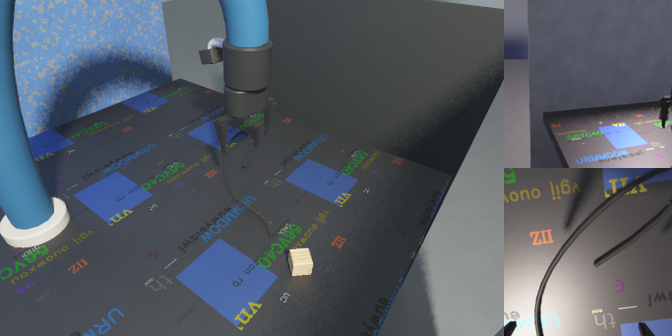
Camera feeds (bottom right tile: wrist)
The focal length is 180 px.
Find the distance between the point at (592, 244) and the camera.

7.5 inches.

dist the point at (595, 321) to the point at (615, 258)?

3.2 inches.

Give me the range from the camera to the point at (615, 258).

7.7 inches.

